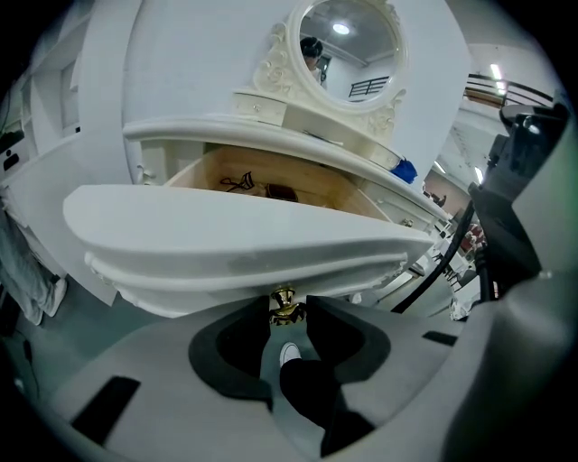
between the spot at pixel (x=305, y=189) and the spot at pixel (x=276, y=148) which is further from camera The spot at pixel (x=305, y=189)
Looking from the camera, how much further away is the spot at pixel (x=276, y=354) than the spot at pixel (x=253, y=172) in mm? 250 mm
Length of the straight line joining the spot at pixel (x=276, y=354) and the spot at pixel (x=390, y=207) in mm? 754 mm
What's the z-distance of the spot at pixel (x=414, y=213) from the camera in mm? 328 mm
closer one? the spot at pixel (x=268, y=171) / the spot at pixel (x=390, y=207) The spot at pixel (x=268, y=171)
